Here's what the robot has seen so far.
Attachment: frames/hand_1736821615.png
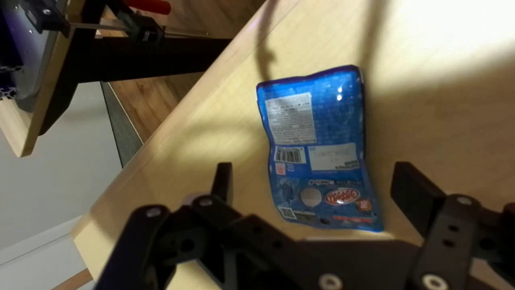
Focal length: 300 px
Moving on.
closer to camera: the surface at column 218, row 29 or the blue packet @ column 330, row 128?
The blue packet @ column 330, row 128.
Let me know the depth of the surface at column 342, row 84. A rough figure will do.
8 in.
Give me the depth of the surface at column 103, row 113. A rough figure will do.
64 in.
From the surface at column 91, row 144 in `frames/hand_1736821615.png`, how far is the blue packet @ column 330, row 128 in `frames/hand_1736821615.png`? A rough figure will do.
64 in.
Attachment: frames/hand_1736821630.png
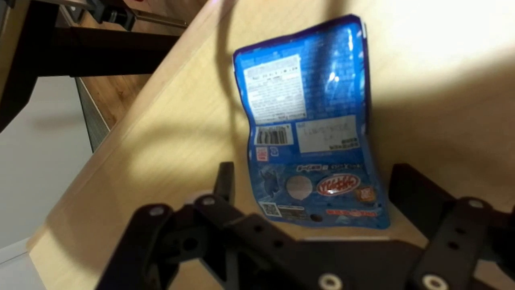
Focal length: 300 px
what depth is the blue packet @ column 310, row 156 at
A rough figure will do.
7 in.
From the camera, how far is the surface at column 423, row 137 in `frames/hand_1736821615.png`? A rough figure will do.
7 in.
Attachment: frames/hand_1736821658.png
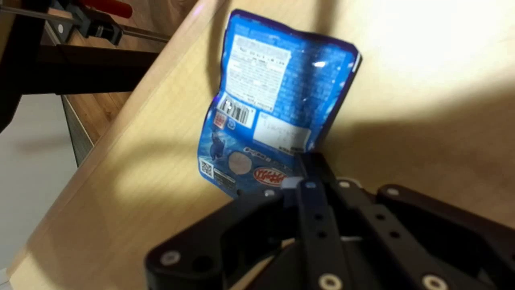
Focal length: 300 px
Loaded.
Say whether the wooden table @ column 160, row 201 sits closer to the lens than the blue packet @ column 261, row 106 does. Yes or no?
No.
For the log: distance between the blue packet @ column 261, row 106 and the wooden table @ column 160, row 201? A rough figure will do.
6 in.
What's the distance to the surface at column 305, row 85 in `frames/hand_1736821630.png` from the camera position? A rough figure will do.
6 in.
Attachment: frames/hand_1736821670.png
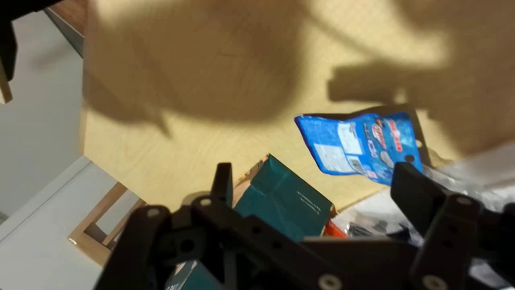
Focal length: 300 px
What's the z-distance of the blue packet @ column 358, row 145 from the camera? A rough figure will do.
11 in.
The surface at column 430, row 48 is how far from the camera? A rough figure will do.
8 in.
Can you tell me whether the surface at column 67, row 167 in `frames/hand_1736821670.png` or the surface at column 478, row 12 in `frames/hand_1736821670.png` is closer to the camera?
The surface at column 478, row 12 in `frames/hand_1736821670.png`.
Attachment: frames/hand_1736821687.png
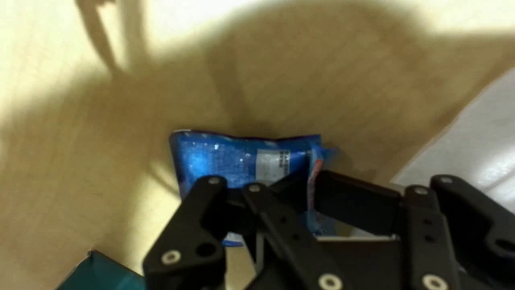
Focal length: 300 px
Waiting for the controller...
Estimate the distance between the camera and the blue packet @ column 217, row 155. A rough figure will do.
6 in.
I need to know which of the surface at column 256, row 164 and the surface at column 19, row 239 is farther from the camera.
The surface at column 19, row 239.
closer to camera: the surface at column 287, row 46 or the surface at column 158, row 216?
The surface at column 287, row 46.
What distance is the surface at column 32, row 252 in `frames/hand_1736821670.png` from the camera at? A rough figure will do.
44 in.
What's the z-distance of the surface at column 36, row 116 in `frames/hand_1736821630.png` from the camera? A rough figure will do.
56 in.
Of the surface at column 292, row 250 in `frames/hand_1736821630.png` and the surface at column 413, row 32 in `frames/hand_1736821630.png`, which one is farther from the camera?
The surface at column 413, row 32 in `frames/hand_1736821630.png`.
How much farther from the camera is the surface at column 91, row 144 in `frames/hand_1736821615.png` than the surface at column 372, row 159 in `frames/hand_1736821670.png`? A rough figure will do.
50 in.
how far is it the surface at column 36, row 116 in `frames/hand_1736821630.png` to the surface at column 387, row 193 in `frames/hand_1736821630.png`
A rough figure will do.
68 in.
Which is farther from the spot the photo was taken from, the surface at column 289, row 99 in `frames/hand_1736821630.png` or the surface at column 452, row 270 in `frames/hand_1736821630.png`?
The surface at column 289, row 99 in `frames/hand_1736821630.png`.
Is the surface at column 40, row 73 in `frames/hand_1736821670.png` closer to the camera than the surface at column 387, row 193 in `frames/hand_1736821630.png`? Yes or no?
No.
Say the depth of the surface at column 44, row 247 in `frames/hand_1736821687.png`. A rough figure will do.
9 in.
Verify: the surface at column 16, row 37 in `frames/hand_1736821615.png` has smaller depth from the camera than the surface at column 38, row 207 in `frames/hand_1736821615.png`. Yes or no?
Yes.
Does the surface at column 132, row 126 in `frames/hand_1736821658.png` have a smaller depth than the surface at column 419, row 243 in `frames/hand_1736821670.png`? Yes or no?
Yes.
